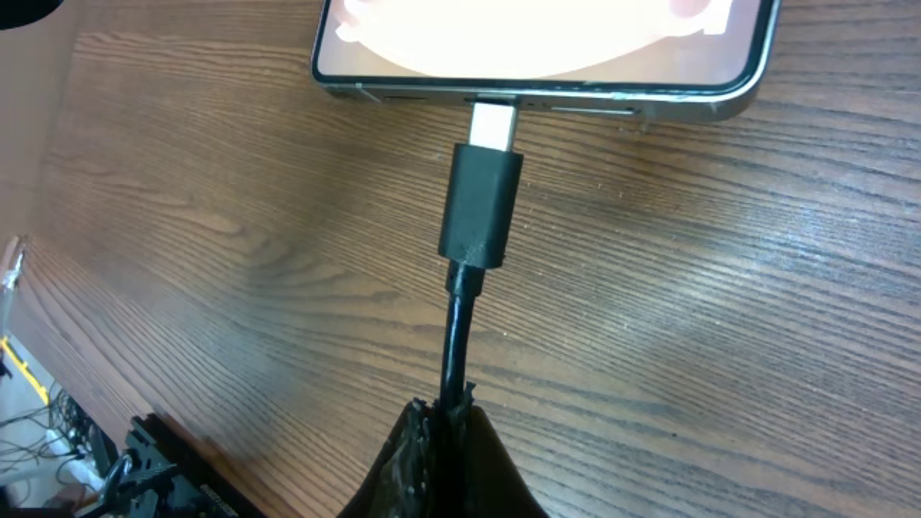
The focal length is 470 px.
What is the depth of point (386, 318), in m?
0.32
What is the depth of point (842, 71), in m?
0.21
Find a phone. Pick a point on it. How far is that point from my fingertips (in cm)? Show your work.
Where the fingertips would meet: pixel (455, 428), depth ~ 9.5 cm
Phone: pixel (651, 59), depth ~ 7.0 cm
Ahead = object depth - fingertip depth = 7.0 - 9.5 = -2.5 cm
Right of the fingertips ~ 2.9 cm
Down from the fingertips ~ -6.4 cm
Straight-line distance = sqrt(ahead**2 + right**2 + down**2) = sqrt((-2.5)**2 + 2.9**2 + (-6.4)**2) = 7.5 cm
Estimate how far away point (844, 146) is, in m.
0.21
